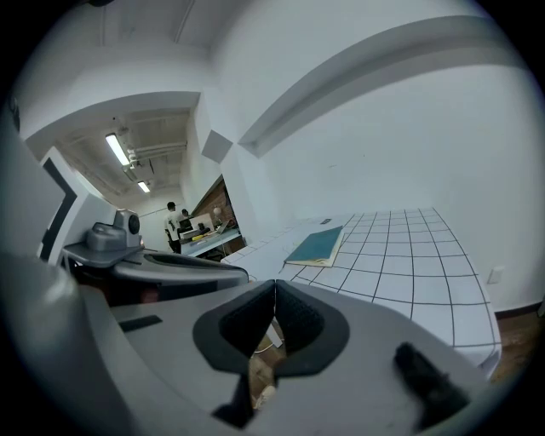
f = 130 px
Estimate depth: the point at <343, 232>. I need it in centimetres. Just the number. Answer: 45.4
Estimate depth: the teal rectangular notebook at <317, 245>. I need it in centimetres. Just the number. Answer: 39.4
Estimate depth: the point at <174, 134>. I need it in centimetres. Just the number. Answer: 231.0
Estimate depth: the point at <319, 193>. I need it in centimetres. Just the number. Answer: 76.0
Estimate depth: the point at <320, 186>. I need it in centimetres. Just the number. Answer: 74.0
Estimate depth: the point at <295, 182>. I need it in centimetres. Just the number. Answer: 86.5
